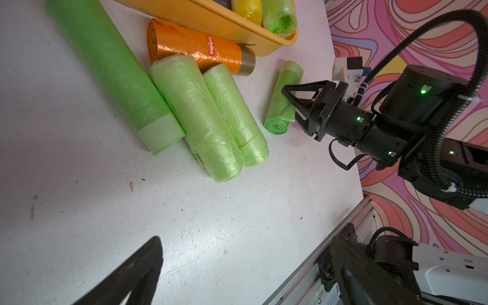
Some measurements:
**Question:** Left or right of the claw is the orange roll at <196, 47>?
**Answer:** From what I can see, left.

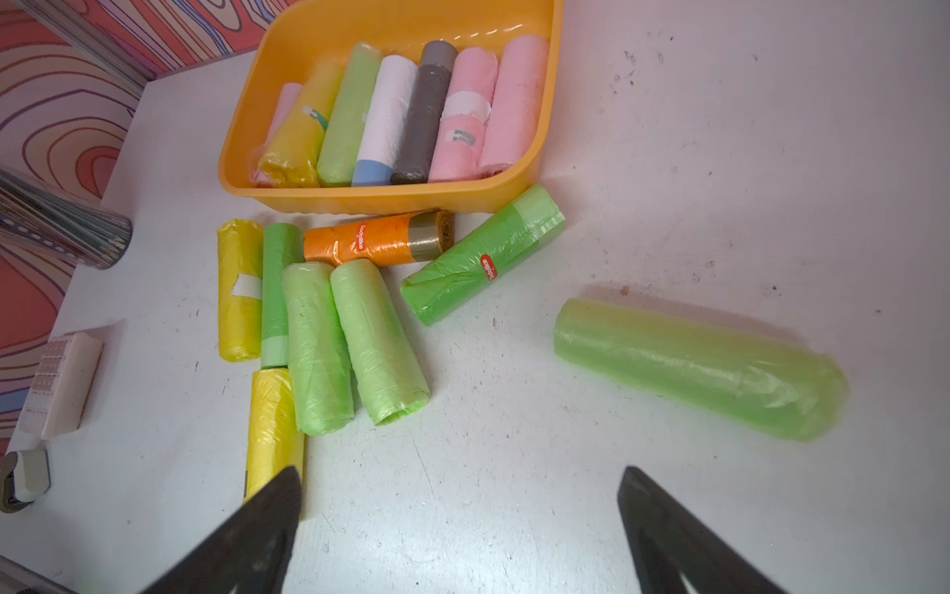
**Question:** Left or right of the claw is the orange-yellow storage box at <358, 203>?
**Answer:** From what I can see, left.

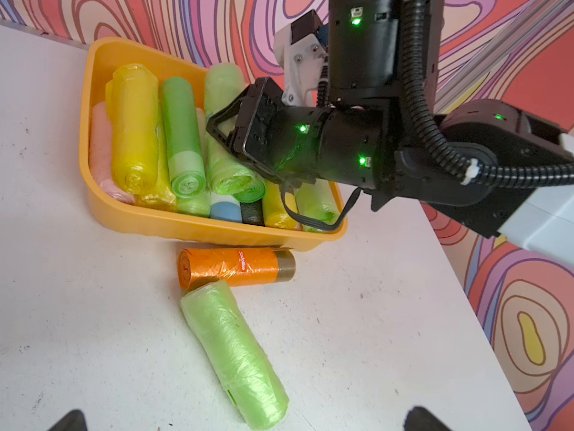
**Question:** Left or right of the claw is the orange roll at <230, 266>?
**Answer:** From what I can see, left.

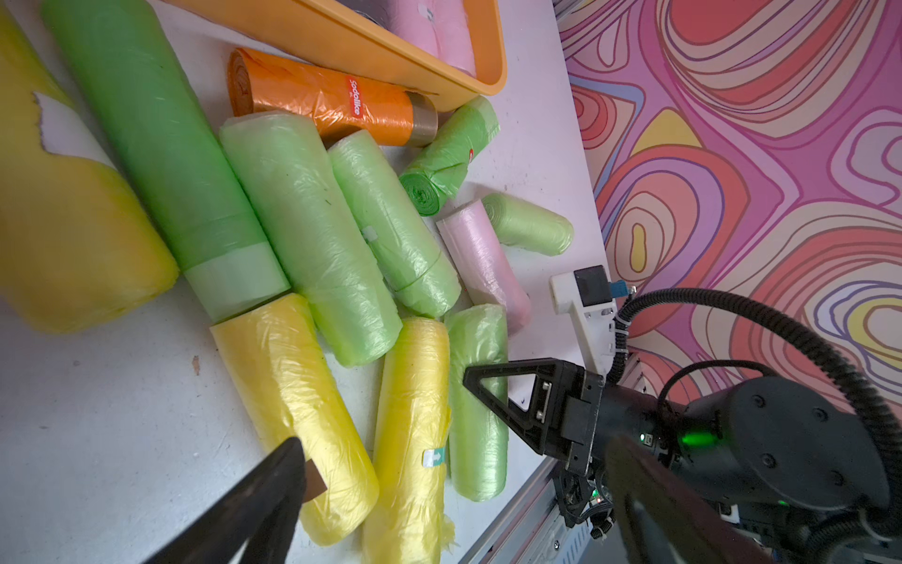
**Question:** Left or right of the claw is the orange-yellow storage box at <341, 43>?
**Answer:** From what I can see, left.

